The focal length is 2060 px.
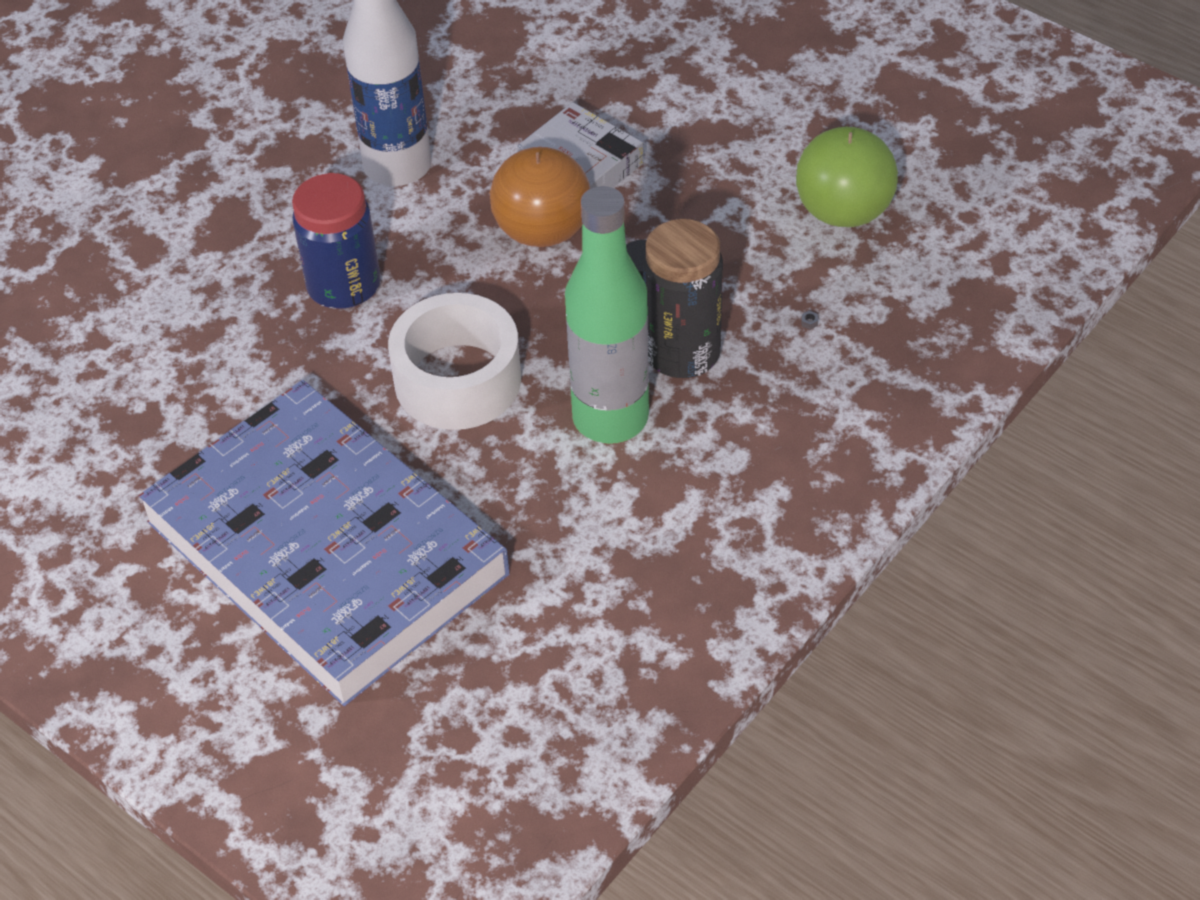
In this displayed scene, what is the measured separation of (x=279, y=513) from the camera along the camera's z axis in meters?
1.520

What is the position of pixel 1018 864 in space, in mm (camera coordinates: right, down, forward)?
(473, 469, 2332)

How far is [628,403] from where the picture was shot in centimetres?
156.3

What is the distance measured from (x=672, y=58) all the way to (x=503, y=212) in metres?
0.287

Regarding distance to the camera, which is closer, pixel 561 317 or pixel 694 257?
pixel 694 257

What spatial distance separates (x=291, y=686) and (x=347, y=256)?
0.367 meters

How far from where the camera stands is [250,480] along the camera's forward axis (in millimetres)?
1540

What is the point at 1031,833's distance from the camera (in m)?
2.356

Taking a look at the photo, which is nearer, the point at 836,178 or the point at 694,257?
the point at 694,257

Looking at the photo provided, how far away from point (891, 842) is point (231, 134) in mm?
1114

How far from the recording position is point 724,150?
179.7 cm

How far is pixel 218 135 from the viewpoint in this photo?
1.827 m

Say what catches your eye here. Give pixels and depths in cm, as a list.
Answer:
- box (590, 145): 176.7 cm

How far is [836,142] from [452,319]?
34.8 cm

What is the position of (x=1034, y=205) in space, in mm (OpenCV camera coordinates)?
(368, -207, 1744)

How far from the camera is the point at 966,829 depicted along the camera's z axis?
7.747ft

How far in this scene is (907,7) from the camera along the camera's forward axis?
6.266 feet

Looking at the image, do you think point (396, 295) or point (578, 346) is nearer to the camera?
point (578, 346)
